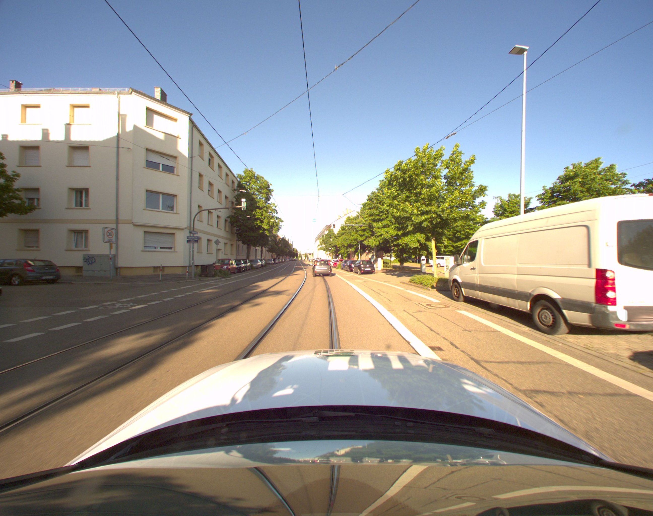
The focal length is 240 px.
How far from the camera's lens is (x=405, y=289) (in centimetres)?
1228

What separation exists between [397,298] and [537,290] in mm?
4303

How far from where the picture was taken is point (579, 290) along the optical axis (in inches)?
171

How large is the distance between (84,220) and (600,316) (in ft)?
90.2

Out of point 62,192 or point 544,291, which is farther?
point 62,192

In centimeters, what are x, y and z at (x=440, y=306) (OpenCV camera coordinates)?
(340, 154, 762)

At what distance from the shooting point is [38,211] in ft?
60.9

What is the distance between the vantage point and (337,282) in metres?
15.9

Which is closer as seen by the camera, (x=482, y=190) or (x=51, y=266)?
(x=482, y=190)

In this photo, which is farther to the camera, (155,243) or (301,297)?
(155,243)

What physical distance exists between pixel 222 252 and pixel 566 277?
33.1m

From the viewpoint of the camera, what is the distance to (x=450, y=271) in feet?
30.2

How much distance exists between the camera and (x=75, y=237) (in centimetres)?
1906

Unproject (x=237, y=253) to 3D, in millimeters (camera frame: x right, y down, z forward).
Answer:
(-15471, -559, 40428)

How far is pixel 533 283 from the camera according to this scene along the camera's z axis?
5.31 metres

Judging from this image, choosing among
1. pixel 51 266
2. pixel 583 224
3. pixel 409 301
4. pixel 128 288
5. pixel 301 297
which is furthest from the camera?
pixel 51 266

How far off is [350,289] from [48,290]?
13805mm

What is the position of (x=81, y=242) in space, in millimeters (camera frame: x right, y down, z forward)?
(-19591, -1079, 19200)

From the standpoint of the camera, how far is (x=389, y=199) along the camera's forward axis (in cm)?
1345

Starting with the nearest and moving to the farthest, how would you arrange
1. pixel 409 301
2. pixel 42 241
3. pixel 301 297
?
1. pixel 409 301
2. pixel 301 297
3. pixel 42 241

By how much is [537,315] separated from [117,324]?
368 inches

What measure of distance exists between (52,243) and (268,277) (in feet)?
54.1

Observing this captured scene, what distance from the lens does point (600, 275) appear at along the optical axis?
400 cm
